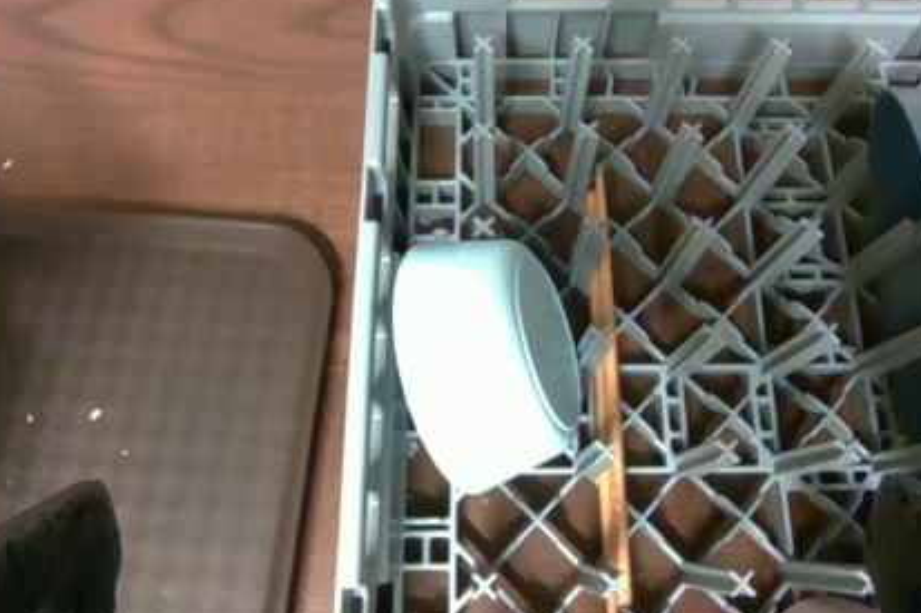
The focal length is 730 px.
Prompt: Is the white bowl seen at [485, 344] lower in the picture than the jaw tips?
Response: no

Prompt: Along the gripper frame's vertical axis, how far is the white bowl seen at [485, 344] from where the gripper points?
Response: down: 7.7 centimetres

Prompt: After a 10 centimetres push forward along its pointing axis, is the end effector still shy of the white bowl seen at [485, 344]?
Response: yes

